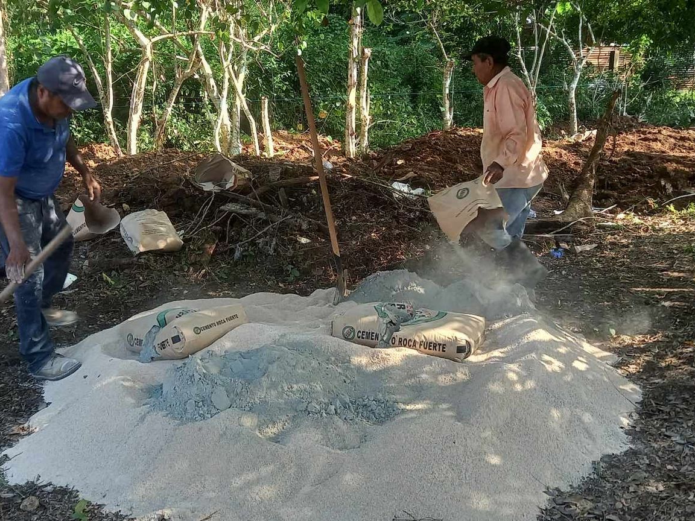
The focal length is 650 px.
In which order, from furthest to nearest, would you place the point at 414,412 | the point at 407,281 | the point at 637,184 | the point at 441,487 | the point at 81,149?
the point at 81,149
the point at 637,184
the point at 407,281
the point at 414,412
the point at 441,487

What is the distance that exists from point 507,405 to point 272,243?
2942mm

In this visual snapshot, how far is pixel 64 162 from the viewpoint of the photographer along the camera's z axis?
337 centimetres

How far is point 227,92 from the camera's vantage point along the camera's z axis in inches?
356

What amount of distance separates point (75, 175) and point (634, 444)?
5.87 meters

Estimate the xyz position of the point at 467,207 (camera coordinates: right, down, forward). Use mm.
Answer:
(729, -320, 3959)

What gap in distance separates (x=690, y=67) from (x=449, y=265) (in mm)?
14733

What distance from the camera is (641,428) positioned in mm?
2851

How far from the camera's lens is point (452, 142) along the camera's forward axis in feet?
27.7

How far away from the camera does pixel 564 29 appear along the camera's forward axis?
13.5 metres

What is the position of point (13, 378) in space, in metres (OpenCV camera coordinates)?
(-1.78, 0.63, 3.48)

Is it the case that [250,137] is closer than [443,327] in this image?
No

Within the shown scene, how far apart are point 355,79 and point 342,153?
4.94 feet

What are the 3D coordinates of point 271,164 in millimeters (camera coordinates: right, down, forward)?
(-701, -885, 6049)

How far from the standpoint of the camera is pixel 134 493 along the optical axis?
2394 millimetres

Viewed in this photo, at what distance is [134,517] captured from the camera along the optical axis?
7.55ft

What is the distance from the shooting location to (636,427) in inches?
113

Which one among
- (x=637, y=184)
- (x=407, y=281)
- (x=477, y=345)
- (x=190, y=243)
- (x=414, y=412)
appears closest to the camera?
(x=414, y=412)

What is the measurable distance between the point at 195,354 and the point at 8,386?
1072 millimetres

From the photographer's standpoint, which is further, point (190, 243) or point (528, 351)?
point (190, 243)

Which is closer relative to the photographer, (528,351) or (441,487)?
(441,487)

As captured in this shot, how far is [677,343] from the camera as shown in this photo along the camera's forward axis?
144 inches

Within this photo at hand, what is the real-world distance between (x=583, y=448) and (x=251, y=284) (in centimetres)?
290
